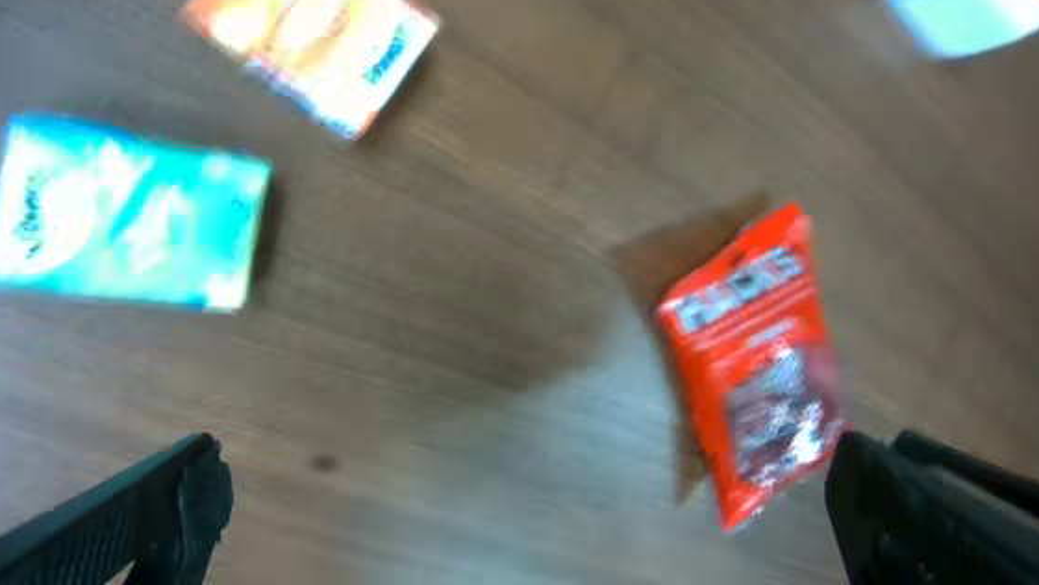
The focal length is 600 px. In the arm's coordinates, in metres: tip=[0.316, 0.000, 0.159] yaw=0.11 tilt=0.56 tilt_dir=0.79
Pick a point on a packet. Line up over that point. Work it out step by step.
Packet: pixel (739, 315)
Going straight down, the gripper lands at: (343, 289)
Error right in the picture ≈ 0.207 m
Error up in the picture ≈ -0.027 m
Picture right, in the arm's axes = (cos(yaw), sin(yaw)) = (cos(0.11), sin(0.11)) = (0.994, 0.110)
Picture up, in the arm's axes = (-sin(yaw), cos(yaw)) = (-0.110, 0.994)
Move = error right * picture right + error up * picture up = 0.207 * (0.994, 0.110) + (-0.027) * (-0.110, 0.994) = (0.209, -0.004) m
Goal = tip + move = (0.316, 0.000) + (0.209, -0.004) = (0.525, -0.004) m
Distance to move = sqrt(0.209^2 + (-0.004)^2) = 0.209 m
Lined up before the move (within 0.02 m)? 0.209 >= 0.02, so no
